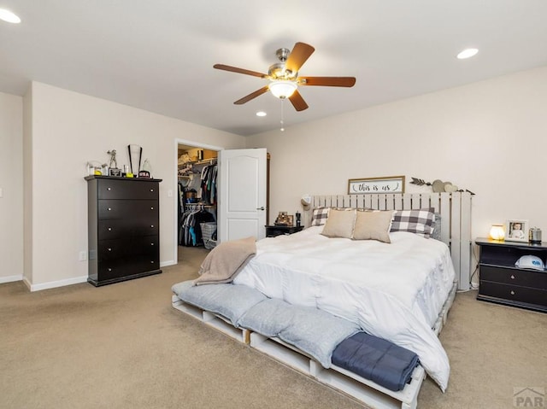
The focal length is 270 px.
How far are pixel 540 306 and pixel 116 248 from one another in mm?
4728

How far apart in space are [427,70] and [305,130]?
2.18 meters

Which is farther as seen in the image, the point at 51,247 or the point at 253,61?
the point at 51,247

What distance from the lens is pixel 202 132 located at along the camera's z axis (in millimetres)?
4980

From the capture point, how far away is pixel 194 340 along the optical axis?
2049mm

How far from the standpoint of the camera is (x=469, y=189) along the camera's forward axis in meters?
3.27

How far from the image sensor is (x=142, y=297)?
2953 mm

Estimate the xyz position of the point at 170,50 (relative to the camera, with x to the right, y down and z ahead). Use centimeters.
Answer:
(-96, -144, 251)

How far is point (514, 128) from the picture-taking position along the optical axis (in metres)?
3.00

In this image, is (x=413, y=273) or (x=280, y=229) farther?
(x=280, y=229)

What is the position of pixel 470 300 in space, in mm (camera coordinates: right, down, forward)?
(2141, 1040, 2908)

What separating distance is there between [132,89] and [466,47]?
12.0 ft

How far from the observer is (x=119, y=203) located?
11.6 ft

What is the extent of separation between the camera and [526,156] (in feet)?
9.62

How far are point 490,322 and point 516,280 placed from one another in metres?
0.69

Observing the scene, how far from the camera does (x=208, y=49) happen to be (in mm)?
2479

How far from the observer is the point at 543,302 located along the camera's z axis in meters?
2.56

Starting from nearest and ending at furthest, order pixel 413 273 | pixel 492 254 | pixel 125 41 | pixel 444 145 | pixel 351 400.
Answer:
pixel 351 400 → pixel 413 273 → pixel 125 41 → pixel 492 254 → pixel 444 145

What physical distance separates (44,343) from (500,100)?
16.3 feet

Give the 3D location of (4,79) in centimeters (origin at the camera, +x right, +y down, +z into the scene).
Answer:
(-311, -144, 310)

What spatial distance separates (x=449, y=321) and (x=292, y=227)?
8.12 feet

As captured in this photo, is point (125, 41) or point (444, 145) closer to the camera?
point (125, 41)

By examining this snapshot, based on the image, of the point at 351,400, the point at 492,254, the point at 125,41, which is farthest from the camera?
the point at 492,254
